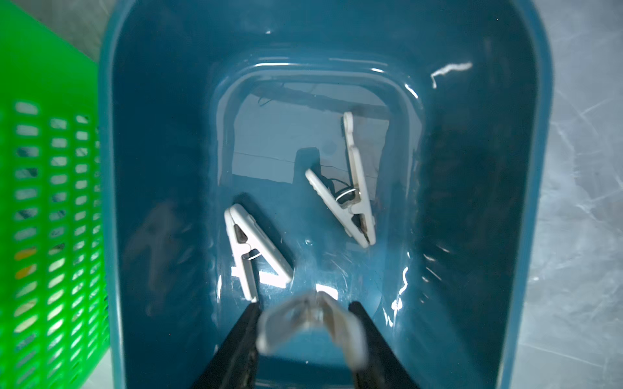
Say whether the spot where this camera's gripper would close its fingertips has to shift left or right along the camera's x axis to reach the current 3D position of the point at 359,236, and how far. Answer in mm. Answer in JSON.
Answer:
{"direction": "right", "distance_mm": 34}

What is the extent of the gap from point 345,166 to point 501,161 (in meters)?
0.076

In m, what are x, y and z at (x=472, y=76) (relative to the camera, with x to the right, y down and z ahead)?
(0.077, -0.049, 0.100)

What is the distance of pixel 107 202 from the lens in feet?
0.269

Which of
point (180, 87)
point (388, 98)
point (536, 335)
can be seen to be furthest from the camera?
point (536, 335)

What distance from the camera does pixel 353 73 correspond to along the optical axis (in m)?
0.134

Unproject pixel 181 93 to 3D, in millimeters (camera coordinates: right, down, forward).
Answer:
(-65, -47, 115)

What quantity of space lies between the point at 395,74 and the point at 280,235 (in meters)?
0.118

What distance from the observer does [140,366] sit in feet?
0.330

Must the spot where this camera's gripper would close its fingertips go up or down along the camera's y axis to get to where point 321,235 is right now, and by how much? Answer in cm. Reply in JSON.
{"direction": "up", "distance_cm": 2.2}

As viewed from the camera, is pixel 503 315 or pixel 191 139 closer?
pixel 503 315

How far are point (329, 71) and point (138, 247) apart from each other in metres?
0.133

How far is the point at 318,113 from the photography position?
0.456 feet

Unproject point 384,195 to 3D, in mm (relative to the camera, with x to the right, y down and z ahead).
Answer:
(52, 3, 145)

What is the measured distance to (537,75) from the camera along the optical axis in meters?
0.078

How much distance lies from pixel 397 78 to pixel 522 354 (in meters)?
0.208

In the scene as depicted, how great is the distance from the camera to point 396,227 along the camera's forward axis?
0.147 meters

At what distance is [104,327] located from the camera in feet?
0.462

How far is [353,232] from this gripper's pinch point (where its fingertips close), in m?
0.059

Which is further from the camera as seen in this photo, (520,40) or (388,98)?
(388,98)

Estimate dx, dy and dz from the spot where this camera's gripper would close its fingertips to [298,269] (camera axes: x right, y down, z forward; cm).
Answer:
(-0.6, 0.0, 5.5)

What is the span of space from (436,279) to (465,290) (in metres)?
0.021

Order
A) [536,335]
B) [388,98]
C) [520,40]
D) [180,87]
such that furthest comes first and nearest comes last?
[536,335] → [388,98] → [180,87] → [520,40]

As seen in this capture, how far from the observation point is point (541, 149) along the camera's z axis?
0.264 ft

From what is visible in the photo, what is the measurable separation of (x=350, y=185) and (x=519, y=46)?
9.3 cm

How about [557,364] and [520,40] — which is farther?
[557,364]

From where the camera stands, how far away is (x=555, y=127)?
0.144 metres
